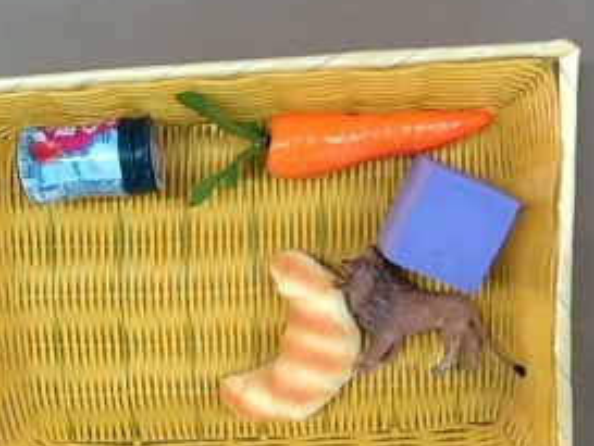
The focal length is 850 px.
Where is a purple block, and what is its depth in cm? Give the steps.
Position in the image: (444, 229)
Edges: (394, 199), (497, 251)
Size in the image = √((497 − 394)² + (251 − 199)²) = 115 px
Real size ≈ 6.8 cm
Distance = focal length × real size / size in the image = 850 × 6.8 / 115 = 50.3 cm
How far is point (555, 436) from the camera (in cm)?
51.6
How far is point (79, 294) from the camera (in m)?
0.56
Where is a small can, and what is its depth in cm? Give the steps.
Position in the image: (96, 159)
Edges: (19, 169), (159, 153)
Size in the image = √((159 − 19)² + (169 − 153)²) = 141 px
Real size ≈ 8.3 cm
Distance = focal length × real size / size in the image = 850 × 8.3 / 141 = 50.0 cm
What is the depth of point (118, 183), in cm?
50.0
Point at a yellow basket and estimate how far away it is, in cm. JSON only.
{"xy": [92, 320], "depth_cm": 56.2}
